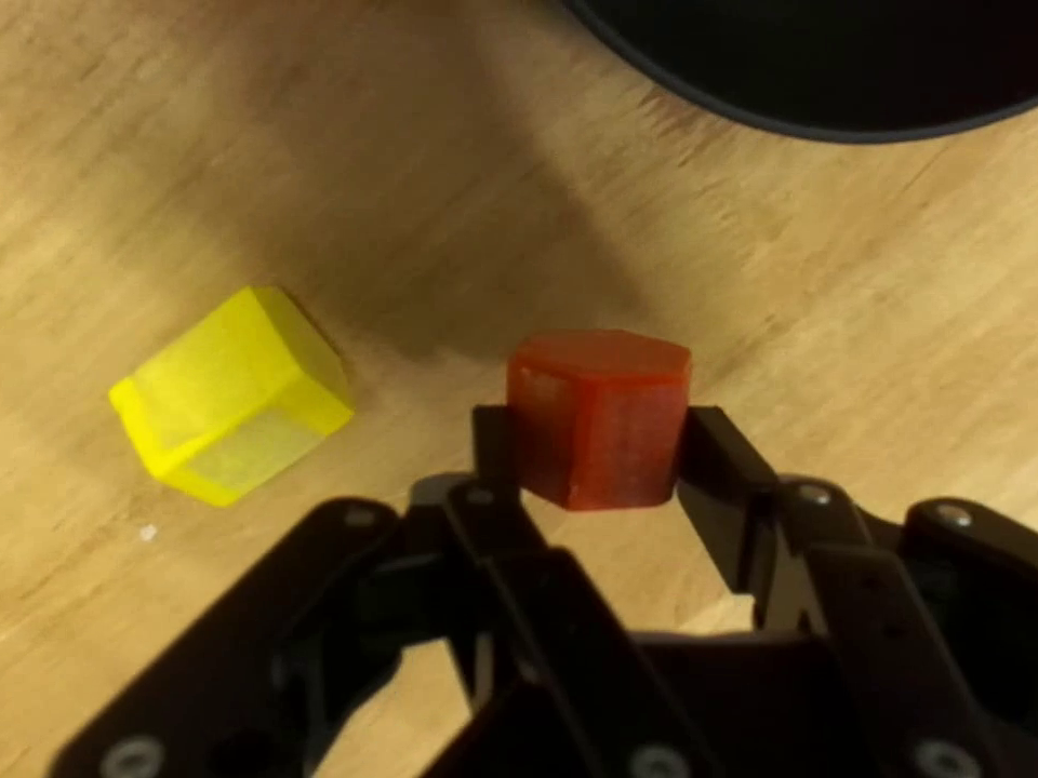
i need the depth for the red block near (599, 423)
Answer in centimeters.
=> 15.1 centimeters.
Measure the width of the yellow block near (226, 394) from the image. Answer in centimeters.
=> 5.1 centimeters.
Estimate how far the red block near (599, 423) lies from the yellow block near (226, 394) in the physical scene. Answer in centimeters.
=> 7.9 centimeters.
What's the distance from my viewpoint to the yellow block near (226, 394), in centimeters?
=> 16.9 centimeters.
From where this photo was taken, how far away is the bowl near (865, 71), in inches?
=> 6.3 inches.
